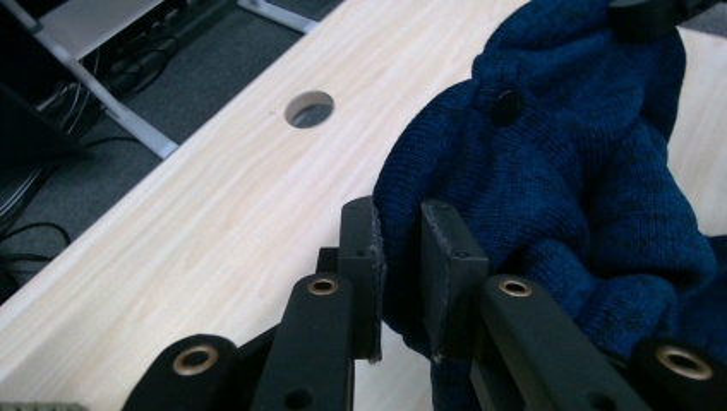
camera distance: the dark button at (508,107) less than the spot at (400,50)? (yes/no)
yes
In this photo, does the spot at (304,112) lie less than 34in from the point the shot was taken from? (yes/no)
yes
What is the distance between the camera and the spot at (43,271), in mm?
331mm
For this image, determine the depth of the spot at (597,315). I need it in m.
0.083m
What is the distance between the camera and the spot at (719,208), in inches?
10.0in
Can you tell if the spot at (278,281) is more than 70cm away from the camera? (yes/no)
no
